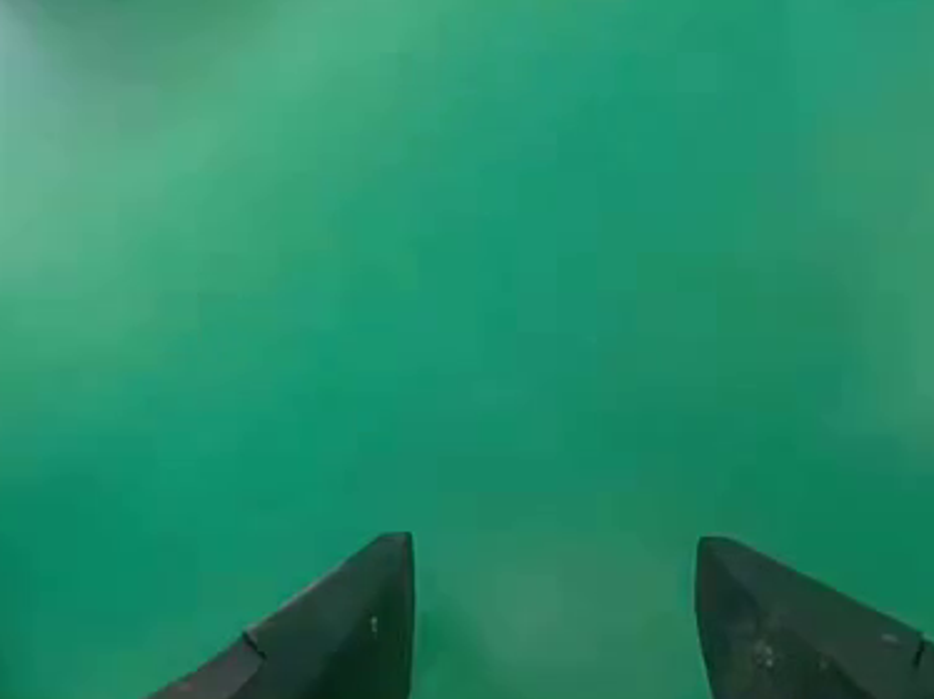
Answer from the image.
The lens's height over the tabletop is 166 mm.
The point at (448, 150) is 0 mm above the tabletop.
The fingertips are 62 mm off the tabletop.
